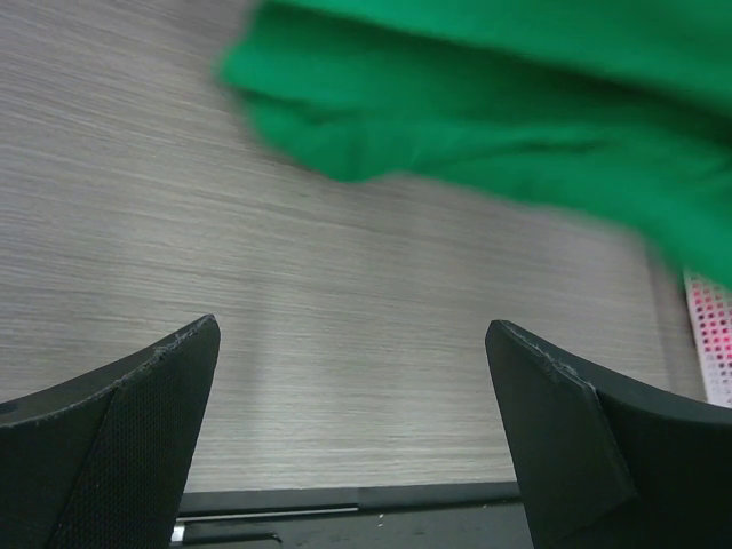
Who's closer to the camera, the spot at pixel (187, 209) or the spot at pixel (511, 398)?
Between the spot at pixel (511, 398) and the spot at pixel (187, 209), the nearer to the camera turns out to be the spot at pixel (511, 398).
camera to the spot at pixel (42, 243) distance pls
The spot at pixel (42, 243) lies at roughly 31.3 cm from the camera.
How far from the camera would you say the spot at pixel (388, 295) is?
In camera coordinates, the spot at pixel (388, 295) has a depth of 41.8 cm.
which is nearer, the spot at pixel (557, 384) or the spot at pixel (324, 453)
The spot at pixel (557, 384) and the spot at pixel (324, 453) differ in depth, and the closer of them is the spot at pixel (557, 384).
If I'm looking through this camera, how far away is the spot at pixel (29, 151)?
Looking through the camera, the spot at pixel (29, 151) is about 32.2 cm away.
Now find how far the spot at pixel (511, 398) is from the spot at pixel (388, 295).
The actual distance between the spot at pixel (388, 295) and the spot at pixel (511, 398) is close to 28.8 cm.
